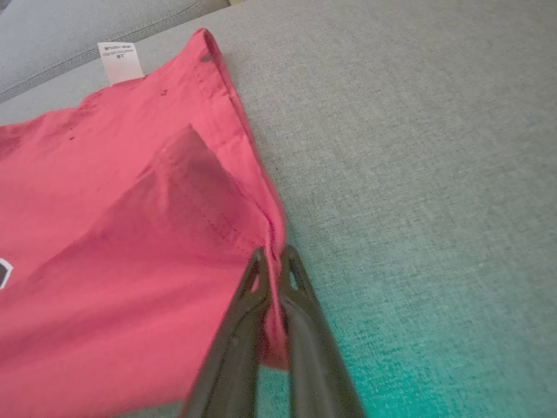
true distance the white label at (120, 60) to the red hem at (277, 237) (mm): 204
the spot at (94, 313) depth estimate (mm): 114
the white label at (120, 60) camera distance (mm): 221
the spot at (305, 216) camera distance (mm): 132
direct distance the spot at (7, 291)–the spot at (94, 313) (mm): 54
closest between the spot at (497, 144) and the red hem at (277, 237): red hem at (277, 237)
